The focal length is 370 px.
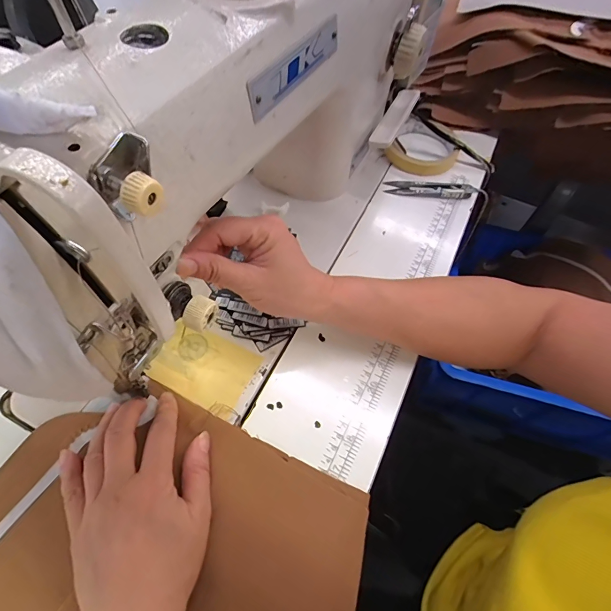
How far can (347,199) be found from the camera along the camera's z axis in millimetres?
433

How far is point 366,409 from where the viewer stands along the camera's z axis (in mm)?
311

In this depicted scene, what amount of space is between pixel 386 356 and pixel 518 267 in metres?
0.553

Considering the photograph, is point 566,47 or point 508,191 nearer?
point 566,47

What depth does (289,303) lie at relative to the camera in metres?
0.280

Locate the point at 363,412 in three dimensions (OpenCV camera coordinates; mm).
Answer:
(49, 89, 310)

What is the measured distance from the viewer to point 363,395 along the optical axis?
31.8 cm

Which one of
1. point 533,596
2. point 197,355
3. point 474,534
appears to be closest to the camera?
point 533,596

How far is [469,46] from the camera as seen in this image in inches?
17.91

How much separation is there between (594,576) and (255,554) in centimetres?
19.8

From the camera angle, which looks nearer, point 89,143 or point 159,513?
point 89,143

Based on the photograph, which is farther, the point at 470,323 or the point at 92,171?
the point at 470,323

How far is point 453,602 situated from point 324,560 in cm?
19.2

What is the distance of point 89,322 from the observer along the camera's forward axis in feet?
0.538

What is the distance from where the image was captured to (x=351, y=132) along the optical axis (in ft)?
1.278

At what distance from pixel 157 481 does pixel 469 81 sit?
54.8 centimetres

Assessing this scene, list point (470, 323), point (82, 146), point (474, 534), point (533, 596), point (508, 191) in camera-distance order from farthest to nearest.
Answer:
point (508, 191), point (474, 534), point (470, 323), point (533, 596), point (82, 146)

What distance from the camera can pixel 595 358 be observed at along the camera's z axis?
0.880 ft

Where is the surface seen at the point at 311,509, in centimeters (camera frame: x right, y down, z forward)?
(0.5, 14.7, 26.8)

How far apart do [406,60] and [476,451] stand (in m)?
0.476

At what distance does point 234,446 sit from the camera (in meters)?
0.286

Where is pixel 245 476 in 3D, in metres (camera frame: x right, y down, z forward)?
(-0.044, 0.125, 0.273)

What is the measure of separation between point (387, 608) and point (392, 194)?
1.662ft
